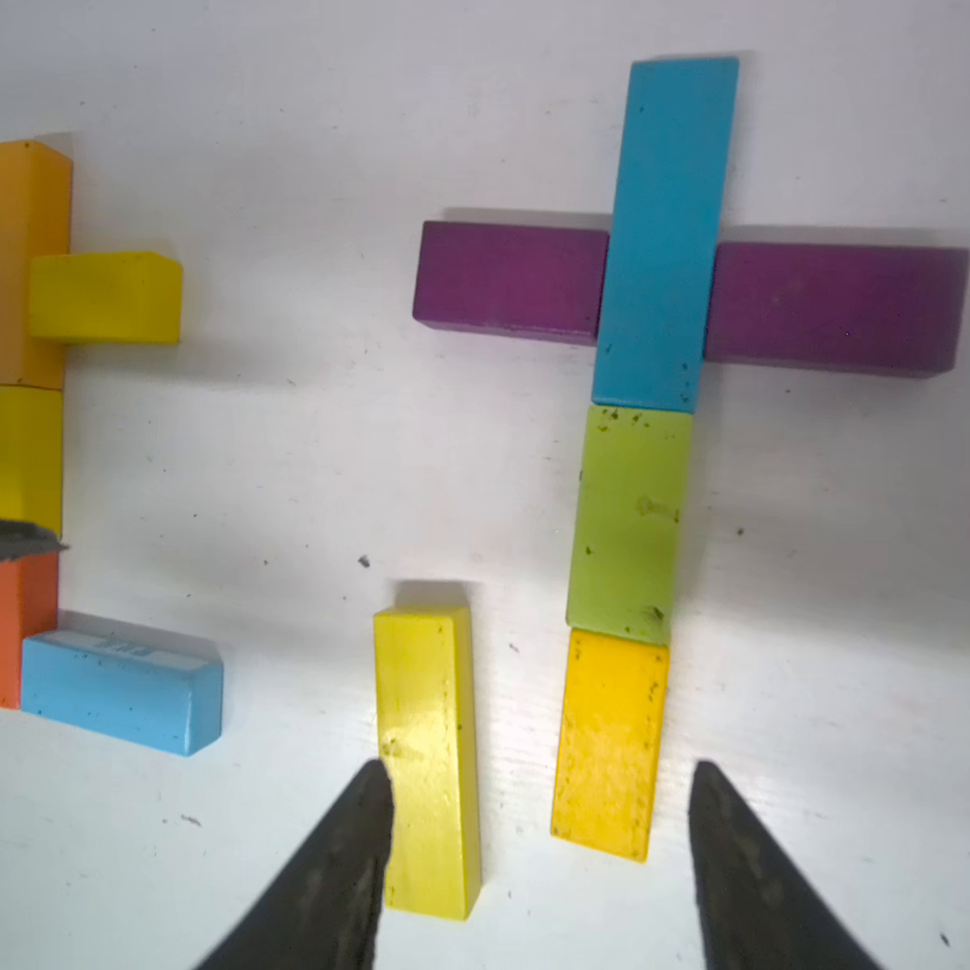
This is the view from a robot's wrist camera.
> Along the viewing direction, how far away is the purple bar near (x=512, y=280)?
Roughly 16.3cm
> Quick question, how long is the purple bar near (x=512, y=280)?
Roughly 5.8cm
> distance camera the orange-yellow block near (x=27, y=173)
Roughly 21.3cm
> How far from the camera would you say the yellow block near (x=420, y=638) is?
Roughly 17.3cm
